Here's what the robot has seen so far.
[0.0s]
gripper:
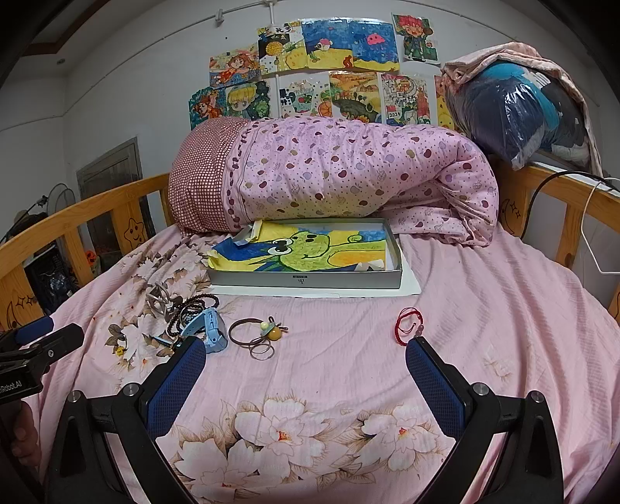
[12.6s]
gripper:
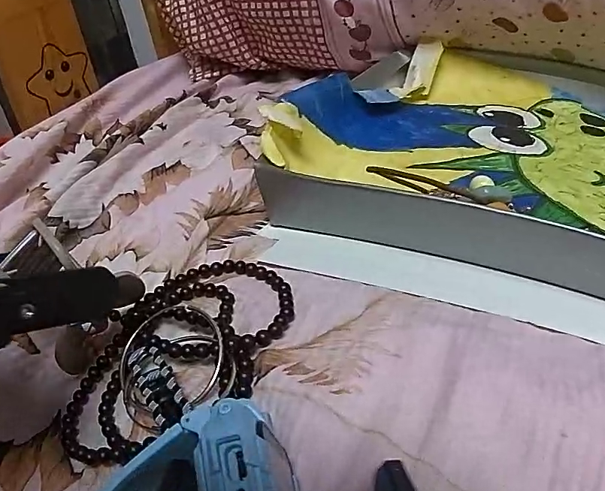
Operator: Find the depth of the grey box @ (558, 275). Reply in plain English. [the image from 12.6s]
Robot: The depth is 16.6 cm.
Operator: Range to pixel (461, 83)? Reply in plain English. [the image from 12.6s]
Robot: Approximately 35.2 cm.
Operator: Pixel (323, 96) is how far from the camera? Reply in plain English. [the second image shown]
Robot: That's 28.1 cm.
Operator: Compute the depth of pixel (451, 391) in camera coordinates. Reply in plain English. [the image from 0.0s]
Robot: Somewhere near 6.4 cm.
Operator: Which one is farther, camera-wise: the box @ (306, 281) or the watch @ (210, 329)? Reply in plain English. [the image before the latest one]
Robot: The box is further away.
